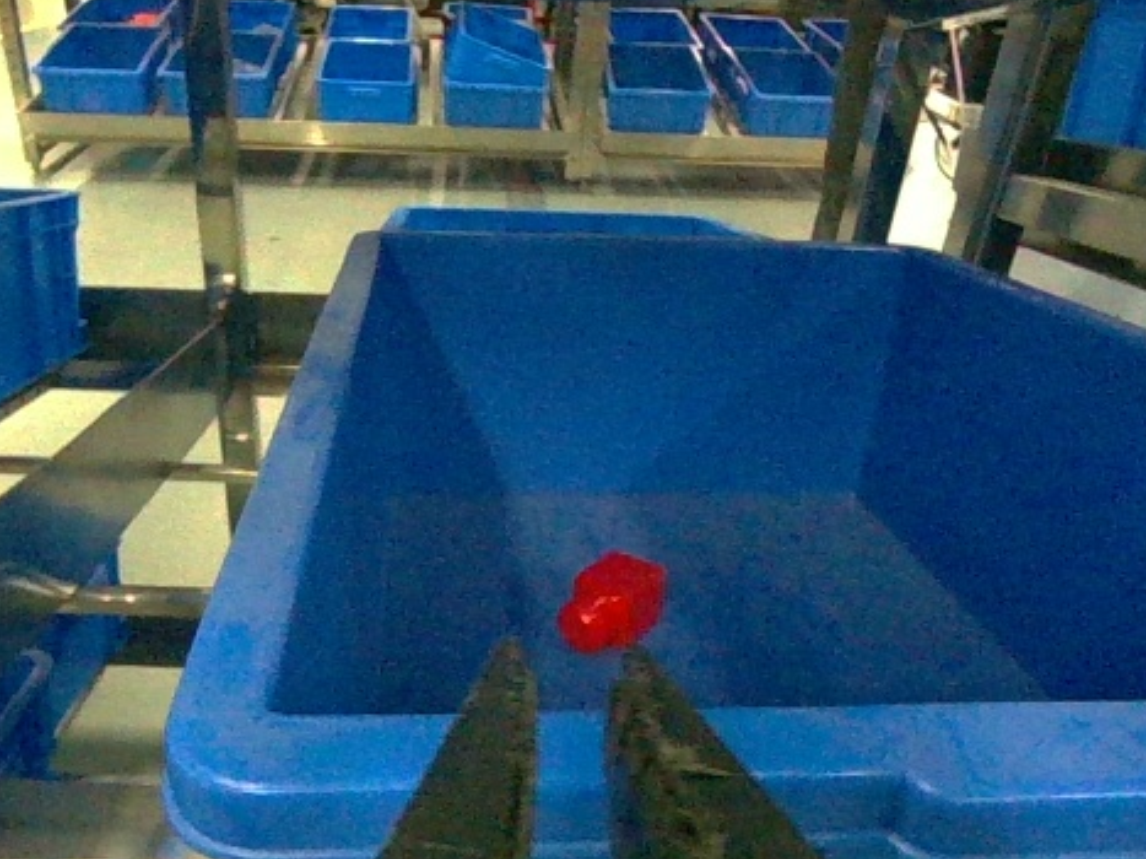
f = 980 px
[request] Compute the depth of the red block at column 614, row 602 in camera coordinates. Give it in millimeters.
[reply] 487 mm
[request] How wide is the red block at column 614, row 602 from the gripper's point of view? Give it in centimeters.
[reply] 4.7 cm
